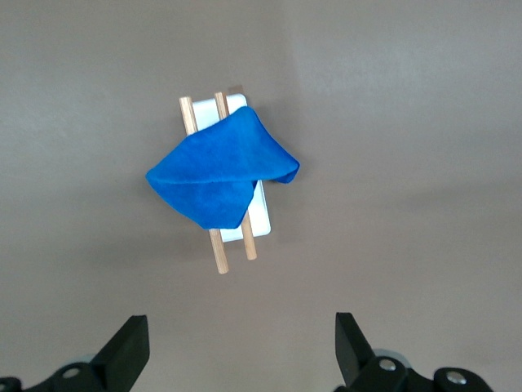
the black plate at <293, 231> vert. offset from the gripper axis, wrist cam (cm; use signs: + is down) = Not in view.
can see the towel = True.
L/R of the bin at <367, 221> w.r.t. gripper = No bin in view.
